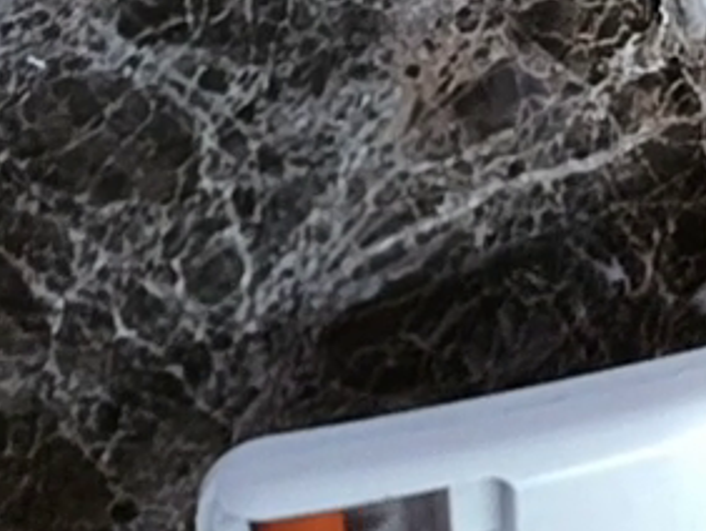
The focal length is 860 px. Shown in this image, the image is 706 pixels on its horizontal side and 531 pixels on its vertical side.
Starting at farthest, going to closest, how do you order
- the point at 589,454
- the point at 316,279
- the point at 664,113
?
the point at 664,113
the point at 316,279
the point at 589,454

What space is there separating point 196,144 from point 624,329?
2.89 inches

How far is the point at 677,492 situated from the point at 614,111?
0.211ft

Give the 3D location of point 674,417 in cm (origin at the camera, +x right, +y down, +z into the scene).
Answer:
(3.6, 1.7, 9.1)

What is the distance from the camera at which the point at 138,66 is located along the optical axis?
0.345 feet

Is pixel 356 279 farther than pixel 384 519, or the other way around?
pixel 356 279

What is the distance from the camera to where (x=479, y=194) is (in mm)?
123

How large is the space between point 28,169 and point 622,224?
89 mm

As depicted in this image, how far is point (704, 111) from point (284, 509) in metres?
0.100

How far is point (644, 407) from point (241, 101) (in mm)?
63

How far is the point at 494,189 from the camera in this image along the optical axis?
124 mm

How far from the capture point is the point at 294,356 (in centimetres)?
11.4

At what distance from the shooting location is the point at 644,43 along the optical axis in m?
0.133

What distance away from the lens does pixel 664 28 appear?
135 mm

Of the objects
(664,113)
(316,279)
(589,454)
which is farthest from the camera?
(664,113)

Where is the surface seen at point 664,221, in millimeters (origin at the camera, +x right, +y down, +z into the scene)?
(52, -7, 136)

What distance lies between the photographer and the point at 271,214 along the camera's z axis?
112 mm

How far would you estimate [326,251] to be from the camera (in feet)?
0.378

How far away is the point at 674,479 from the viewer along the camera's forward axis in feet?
0.302

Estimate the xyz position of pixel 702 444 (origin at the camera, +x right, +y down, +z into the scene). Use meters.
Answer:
(0.040, 0.021, 0.091)

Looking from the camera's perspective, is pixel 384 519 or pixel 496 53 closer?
pixel 384 519

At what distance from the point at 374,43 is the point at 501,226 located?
0.107 feet

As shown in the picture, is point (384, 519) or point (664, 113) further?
point (664, 113)
